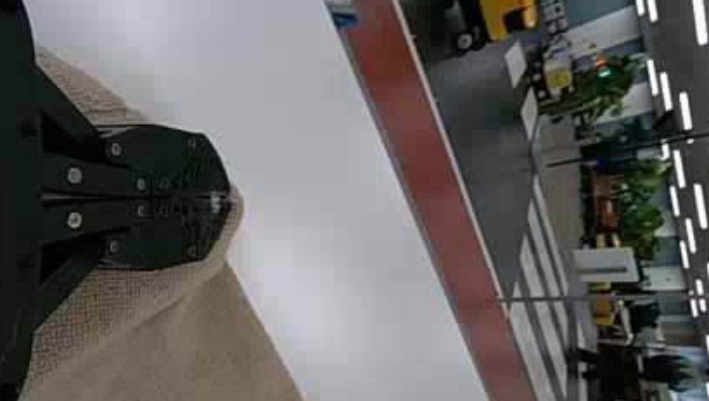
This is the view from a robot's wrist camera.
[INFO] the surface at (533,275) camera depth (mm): 4776
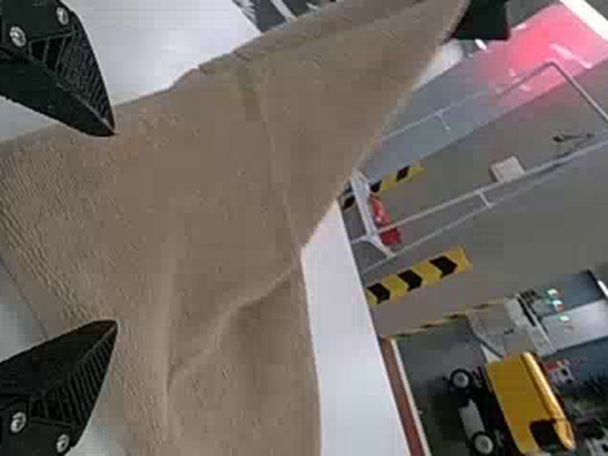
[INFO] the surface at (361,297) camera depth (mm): 641
